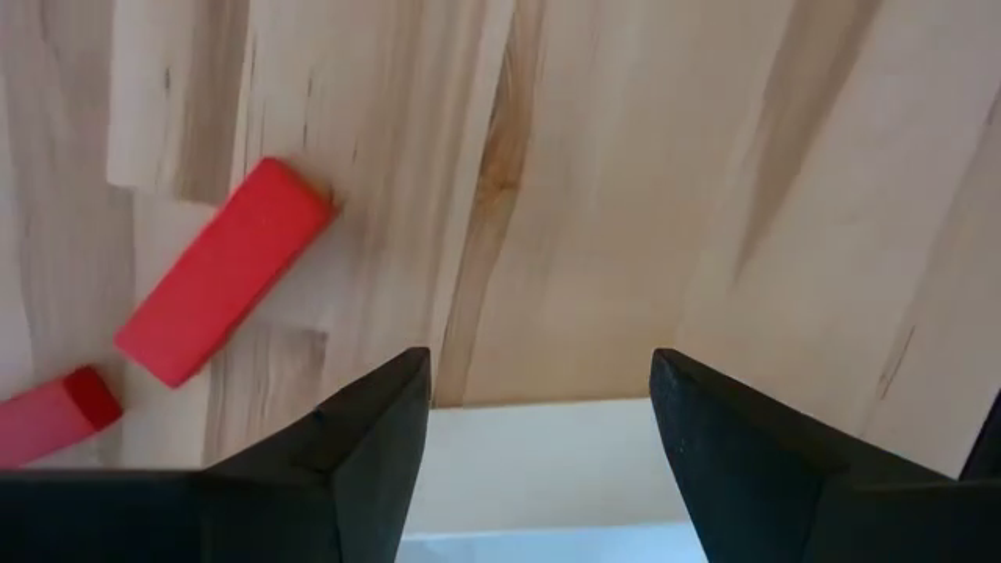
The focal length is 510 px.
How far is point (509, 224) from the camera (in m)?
0.185
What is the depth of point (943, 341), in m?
0.198
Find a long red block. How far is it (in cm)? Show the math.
Location: (276, 213)
Opposite edges: (143, 364), (304, 181)
Size in pixels = sqrt((304 - 143)^2 + (364 - 181)^2) = 244 px
Actual size ≈ 8.8 cm
Depth = focal length * actual size / size in pixels = 510 * 8.8 / 244 = 18.4 cm
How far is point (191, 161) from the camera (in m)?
0.178
